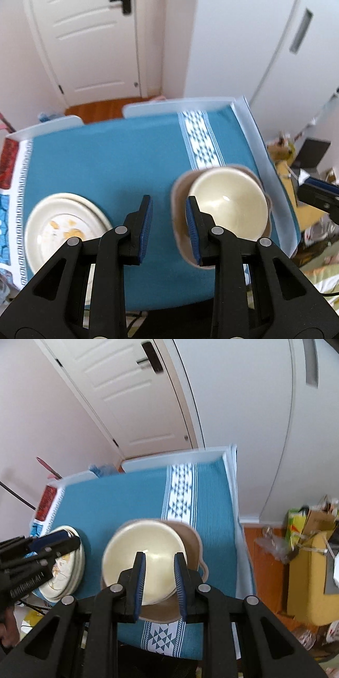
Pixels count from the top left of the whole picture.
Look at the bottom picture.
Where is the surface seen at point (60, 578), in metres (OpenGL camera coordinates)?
(-0.251, -0.160, -0.281)

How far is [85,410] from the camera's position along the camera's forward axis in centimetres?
115.6

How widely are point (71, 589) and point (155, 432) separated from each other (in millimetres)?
1450

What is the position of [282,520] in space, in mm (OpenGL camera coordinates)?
(698, -62, -805)

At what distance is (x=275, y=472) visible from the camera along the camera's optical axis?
531 mm

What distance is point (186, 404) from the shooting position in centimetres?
108.6

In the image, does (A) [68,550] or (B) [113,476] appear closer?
(A) [68,550]

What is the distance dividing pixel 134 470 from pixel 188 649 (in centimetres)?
42.3

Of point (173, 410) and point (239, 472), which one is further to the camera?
point (173, 410)

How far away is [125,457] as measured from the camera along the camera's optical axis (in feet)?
5.736

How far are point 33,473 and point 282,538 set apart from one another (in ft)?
5.396

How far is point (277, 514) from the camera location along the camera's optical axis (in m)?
0.776

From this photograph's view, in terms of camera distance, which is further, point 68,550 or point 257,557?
point 257,557

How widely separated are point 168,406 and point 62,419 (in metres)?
0.885

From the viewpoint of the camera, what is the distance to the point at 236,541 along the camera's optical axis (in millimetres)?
240

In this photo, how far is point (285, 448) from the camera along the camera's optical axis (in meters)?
0.415

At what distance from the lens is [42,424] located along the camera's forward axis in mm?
762
